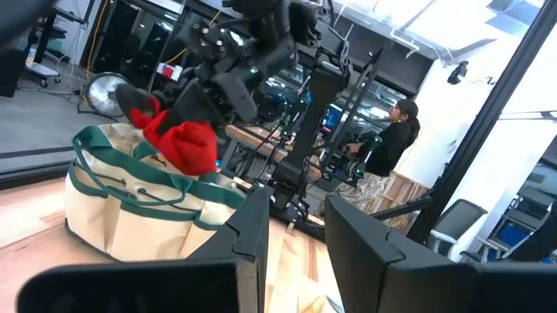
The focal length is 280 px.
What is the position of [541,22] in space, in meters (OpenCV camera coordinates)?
(0.611, -0.320, 0.655)

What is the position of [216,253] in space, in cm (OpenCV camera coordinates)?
(-1.4, 2.1, 6.2)

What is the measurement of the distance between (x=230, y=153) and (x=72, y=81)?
348.3cm

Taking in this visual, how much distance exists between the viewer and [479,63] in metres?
3.863

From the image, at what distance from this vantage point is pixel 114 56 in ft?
15.323

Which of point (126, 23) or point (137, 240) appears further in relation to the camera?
point (126, 23)

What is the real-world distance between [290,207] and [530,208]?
4.955 m

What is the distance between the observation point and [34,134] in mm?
2316

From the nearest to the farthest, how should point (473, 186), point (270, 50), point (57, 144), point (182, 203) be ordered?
point (182, 203)
point (270, 50)
point (57, 144)
point (473, 186)

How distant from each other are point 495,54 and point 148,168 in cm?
480.6

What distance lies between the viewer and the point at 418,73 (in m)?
4.595

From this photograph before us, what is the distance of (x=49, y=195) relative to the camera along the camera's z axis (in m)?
0.417

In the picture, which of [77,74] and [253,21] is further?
[77,74]

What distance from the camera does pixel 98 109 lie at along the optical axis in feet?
10.728

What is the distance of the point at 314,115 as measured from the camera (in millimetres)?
704

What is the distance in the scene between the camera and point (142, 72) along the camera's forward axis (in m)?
4.662

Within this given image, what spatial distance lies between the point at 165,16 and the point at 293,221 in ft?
16.370

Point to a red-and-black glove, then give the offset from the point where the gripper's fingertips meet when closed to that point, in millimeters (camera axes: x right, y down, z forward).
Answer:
(178,143), offset (-130, -37, 225)
